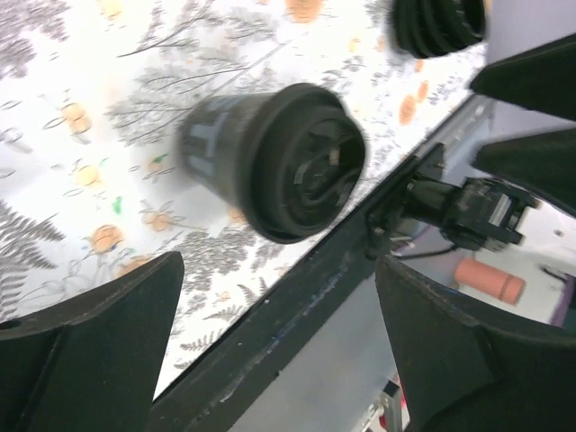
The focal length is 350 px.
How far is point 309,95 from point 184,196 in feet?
0.421

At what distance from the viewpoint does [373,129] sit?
0.405 meters

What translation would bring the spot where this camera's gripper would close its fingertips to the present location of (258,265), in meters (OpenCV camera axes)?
(-0.020, 0.026, 0.194)

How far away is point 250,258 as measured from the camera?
333 mm

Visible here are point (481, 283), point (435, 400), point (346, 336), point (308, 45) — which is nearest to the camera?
point (435, 400)

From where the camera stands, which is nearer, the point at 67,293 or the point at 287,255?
the point at 67,293

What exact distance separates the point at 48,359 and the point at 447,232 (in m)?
0.459

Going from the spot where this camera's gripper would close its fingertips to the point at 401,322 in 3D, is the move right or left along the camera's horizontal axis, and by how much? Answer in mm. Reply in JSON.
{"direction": "right", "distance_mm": 41}

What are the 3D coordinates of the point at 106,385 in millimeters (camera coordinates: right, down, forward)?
(-43, 41, 86)

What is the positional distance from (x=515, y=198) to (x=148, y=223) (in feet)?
1.296

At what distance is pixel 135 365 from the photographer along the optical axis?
10.3cm

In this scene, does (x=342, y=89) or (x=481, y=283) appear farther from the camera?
(x=481, y=283)

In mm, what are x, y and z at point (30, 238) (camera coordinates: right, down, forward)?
(-144, 11, 200)

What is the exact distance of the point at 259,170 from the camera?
0.171 meters

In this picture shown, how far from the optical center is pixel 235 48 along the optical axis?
0.822 feet

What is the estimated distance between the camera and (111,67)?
20.1cm

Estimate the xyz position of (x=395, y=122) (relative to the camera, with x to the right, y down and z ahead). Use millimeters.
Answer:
(141, -118, 432)

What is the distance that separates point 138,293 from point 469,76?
59.7cm

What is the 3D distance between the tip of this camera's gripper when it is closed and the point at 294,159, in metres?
0.053

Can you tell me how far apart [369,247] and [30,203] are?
15.60 inches

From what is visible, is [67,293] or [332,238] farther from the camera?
[332,238]

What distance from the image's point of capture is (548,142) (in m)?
0.126

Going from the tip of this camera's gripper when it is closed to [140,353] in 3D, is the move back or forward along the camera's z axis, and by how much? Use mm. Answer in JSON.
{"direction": "back", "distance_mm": 43}

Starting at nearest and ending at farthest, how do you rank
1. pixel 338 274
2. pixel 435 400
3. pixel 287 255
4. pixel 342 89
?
pixel 435 400, pixel 342 89, pixel 287 255, pixel 338 274

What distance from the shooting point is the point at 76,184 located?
0.208 meters

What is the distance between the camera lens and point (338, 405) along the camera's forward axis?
607 mm

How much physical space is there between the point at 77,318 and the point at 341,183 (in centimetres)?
15.8
